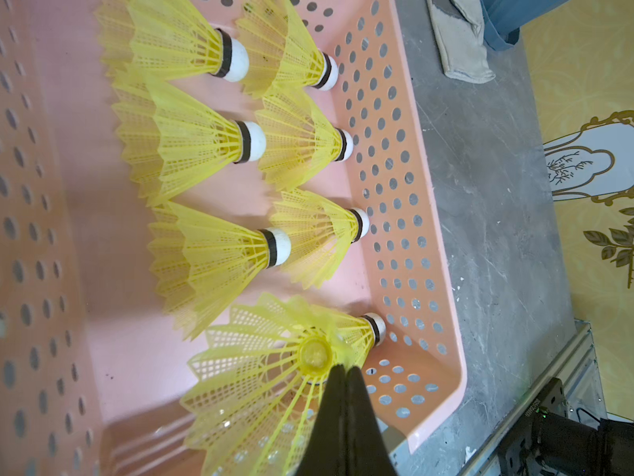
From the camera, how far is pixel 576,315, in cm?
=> 53.4cm
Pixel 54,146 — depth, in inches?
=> 6.0in
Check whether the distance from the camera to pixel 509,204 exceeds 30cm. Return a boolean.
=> True
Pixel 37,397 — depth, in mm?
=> 105mm
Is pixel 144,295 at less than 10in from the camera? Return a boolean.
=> True
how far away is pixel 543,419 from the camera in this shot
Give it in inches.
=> 13.5in
